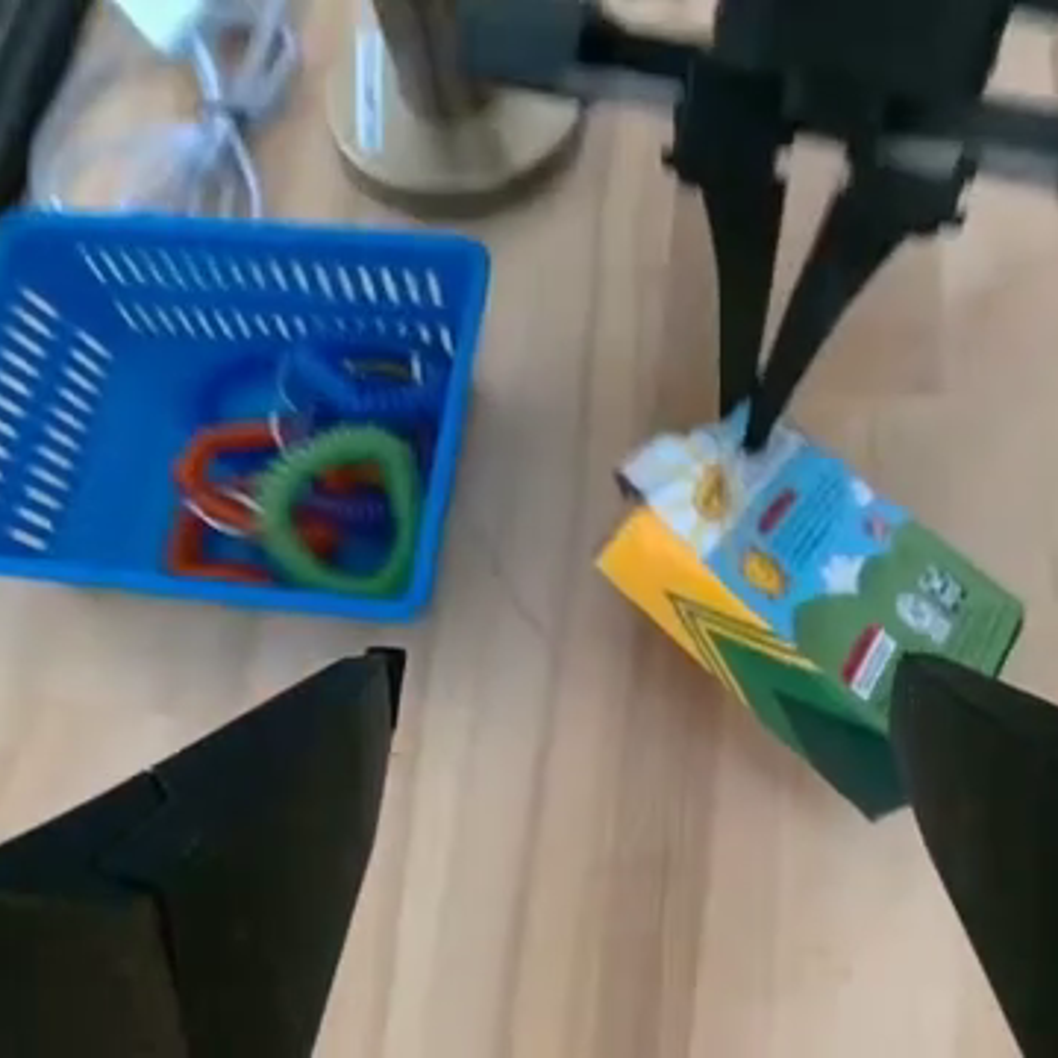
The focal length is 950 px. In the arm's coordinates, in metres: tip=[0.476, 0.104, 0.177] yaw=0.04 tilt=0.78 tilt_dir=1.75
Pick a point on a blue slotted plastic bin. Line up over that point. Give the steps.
Blue slotted plastic bin: at (121, 310)
Going straight down, the gripper lands at: (689, 857)
Offset right in the image: about -0.178 m
Offset up in the image: about 0.175 m
Image right, in the arm's axes = (cos(yaw), sin(yaw)) = (cos(0.04), sin(0.04)) = (0.999, 0.040)
Image up, in the arm's axes = (-sin(yaw), cos(yaw)) = (-0.040, 0.999)
Move = offset right * image right + offset up * image up = -0.178 * (0.999, 0.040) + 0.175 * (-0.040, 0.999) = (-0.185, 0.168) m
Goal = tip + move = (0.476, 0.104) + (-0.185, 0.168) = (0.291, 0.272) m
Distance to move = sqrt((-0.185)^2 + 0.168^2) = 0.250 m
Lined up before the move (within 0.02 m)? 0.250 >= 0.02, so no
